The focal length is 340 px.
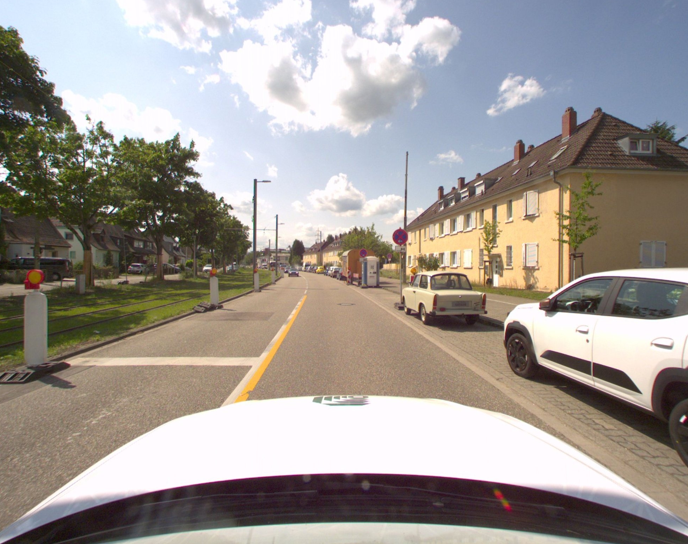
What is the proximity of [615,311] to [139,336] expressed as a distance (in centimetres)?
873

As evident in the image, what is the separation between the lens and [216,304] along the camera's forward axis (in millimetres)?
13256

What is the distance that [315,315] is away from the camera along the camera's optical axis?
11209 mm

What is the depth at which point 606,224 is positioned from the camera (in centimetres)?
1707

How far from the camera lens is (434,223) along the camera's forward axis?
115ft

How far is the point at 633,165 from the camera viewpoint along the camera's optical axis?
17.1 metres

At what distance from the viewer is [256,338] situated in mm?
7495

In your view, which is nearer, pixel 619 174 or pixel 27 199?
pixel 619 174

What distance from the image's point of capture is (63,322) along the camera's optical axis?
973cm

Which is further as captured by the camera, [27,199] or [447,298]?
[27,199]

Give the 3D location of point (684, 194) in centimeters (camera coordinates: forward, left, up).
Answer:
(1747, -1699, 385)

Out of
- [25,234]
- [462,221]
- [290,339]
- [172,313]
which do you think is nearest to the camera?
[290,339]

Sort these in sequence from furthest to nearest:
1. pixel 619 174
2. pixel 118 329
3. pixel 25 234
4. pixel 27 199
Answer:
pixel 25 234 > pixel 27 199 > pixel 619 174 > pixel 118 329

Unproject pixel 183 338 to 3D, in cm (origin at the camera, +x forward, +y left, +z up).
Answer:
(747, 355, -144)

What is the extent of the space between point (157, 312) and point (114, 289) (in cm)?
1252

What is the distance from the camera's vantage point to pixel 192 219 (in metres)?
34.0

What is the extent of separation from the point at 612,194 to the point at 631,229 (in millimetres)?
1991

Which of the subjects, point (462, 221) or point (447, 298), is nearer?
point (447, 298)

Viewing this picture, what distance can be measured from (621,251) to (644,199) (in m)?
3.13

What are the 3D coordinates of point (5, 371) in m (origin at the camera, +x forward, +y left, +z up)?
(4.97, 5.03, -1.45)

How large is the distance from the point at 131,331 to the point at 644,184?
2284 centimetres

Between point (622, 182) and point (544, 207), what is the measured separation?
11.3 feet

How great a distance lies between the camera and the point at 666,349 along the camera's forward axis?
2.71m
